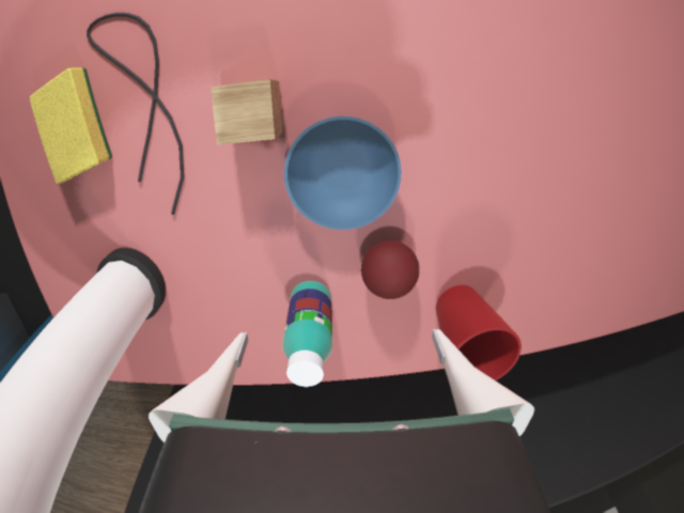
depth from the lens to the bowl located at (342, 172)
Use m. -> Estimated at 0.317 metres.
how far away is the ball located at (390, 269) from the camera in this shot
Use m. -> 0.308 metres from the camera.
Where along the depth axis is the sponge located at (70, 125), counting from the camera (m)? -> Approximately 0.256 metres.
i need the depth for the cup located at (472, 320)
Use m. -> It's roughly 0.310 metres from the lens.
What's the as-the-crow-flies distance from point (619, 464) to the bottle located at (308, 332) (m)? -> It's about 0.642 metres.
